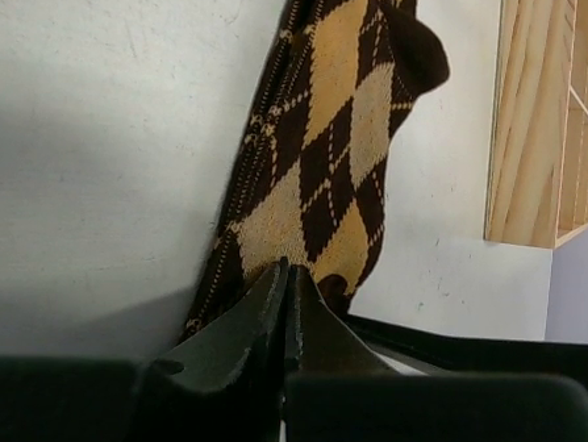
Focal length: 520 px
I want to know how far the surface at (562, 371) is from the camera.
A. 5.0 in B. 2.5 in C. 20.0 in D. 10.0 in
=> A
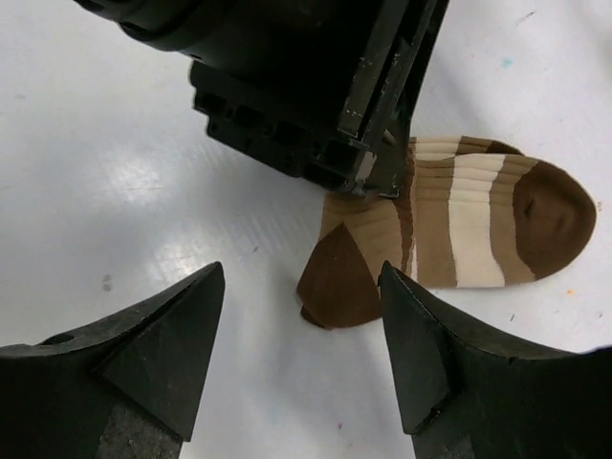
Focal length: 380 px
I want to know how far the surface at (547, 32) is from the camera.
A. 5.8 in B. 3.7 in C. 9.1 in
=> C
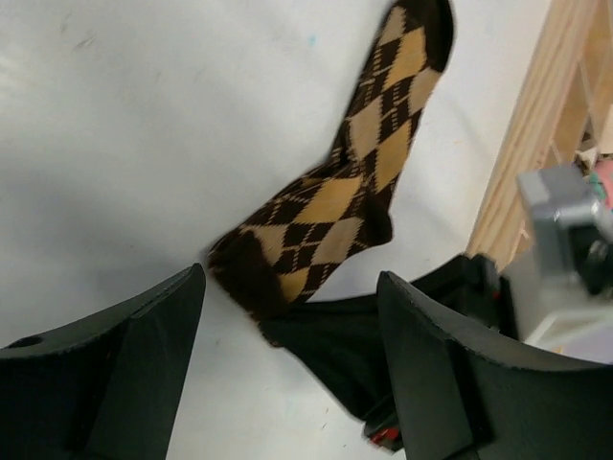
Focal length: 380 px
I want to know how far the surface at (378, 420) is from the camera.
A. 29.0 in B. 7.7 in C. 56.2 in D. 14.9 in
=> B
